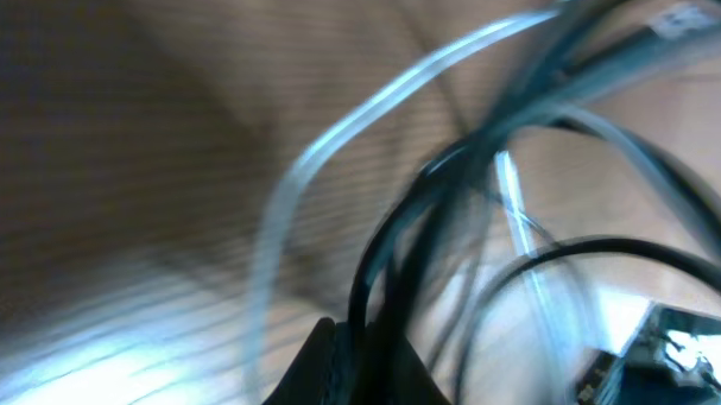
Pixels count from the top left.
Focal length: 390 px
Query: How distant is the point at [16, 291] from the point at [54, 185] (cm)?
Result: 2.5
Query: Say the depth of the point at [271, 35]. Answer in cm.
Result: 12.5
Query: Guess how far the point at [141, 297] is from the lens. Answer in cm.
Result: 10.6
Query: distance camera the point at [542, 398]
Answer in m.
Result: 0.352
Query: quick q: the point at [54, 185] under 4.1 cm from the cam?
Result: no
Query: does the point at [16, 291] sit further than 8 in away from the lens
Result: no
